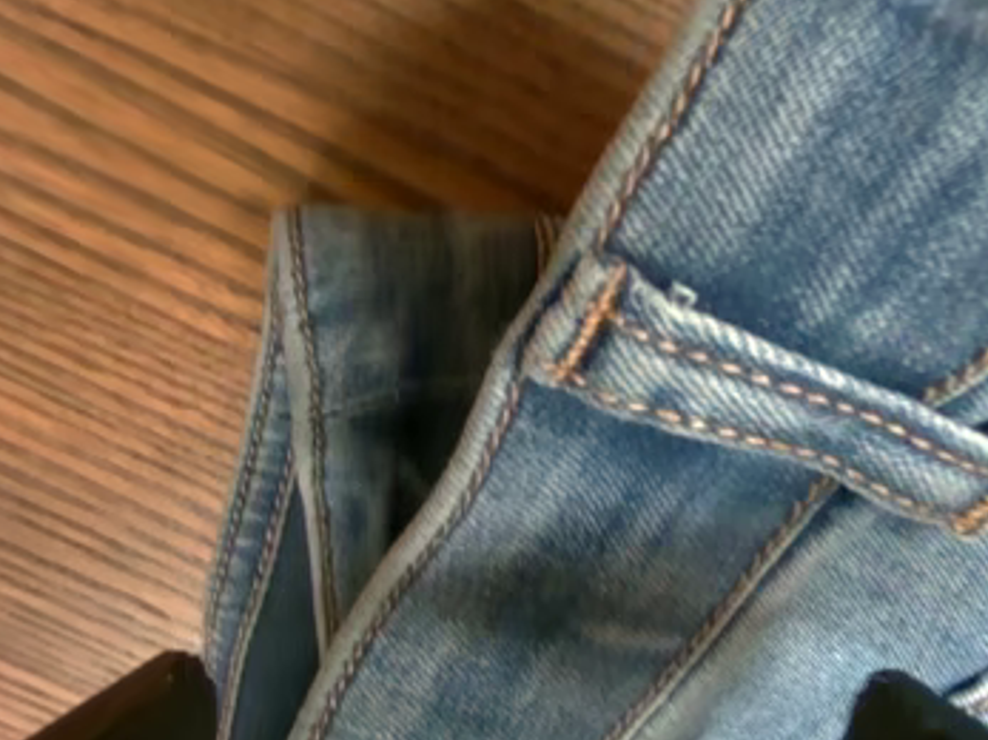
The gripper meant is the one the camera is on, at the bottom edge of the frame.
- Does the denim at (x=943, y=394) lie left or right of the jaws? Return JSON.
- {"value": "right"}
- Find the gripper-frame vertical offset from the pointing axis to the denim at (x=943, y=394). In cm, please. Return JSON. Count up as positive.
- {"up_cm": 3.4}
